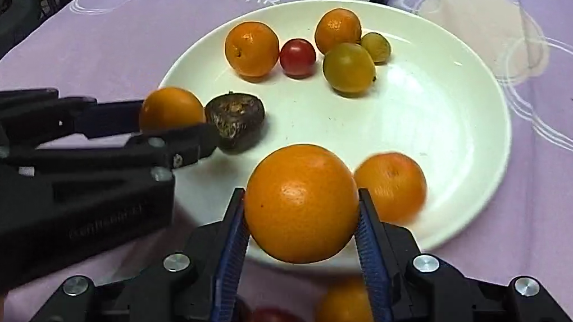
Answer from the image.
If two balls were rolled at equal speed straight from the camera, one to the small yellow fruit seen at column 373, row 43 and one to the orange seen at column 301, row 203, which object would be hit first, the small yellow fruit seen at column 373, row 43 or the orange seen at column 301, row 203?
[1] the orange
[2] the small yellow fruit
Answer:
[1] the orange
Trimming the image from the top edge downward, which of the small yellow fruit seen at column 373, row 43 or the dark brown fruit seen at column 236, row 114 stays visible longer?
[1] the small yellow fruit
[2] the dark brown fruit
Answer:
[2] the dark brown fruit
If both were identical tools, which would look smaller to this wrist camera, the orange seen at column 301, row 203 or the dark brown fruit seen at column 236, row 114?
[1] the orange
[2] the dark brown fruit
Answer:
[2] the dark brown fruit
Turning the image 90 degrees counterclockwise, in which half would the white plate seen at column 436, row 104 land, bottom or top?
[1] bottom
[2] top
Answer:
[2] top
